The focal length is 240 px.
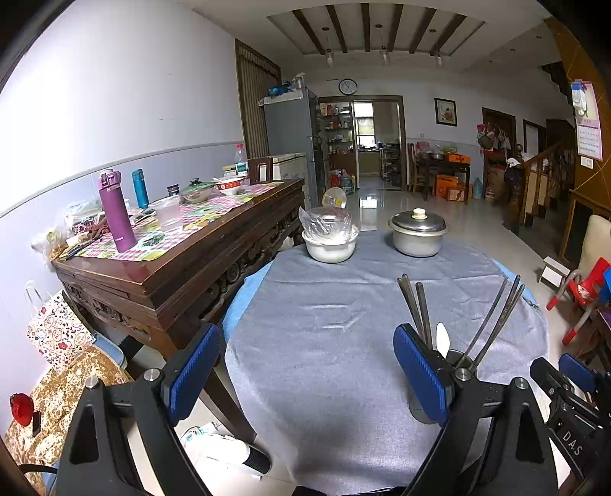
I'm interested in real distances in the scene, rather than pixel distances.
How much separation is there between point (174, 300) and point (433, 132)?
5.14 meters

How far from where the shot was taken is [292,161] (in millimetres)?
2191

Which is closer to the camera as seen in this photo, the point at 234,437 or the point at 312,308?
the point at 312,308

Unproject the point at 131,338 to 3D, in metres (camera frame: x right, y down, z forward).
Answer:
(-1.127, 0.498, 1.151)

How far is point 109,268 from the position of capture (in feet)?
1.30

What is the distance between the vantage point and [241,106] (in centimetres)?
228.7

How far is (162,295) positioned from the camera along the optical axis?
0.38 metres

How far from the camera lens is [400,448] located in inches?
9.37

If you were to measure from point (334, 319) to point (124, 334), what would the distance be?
140.2cm

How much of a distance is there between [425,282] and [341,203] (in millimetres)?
2442

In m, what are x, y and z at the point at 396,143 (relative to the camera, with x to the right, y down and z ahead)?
(1.970, -2.547, 4.312)

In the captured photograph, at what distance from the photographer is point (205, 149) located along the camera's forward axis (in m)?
1.83

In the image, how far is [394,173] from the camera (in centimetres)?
468.5

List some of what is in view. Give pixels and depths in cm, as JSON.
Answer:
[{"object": "grey cloth", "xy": [325, 343], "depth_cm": 45.5}]

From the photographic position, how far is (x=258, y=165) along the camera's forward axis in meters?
1.57

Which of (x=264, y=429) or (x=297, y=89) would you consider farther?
(x=297, y=89)

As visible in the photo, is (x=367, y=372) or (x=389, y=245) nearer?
(x=367, y=372)

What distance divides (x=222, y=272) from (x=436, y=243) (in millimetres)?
664
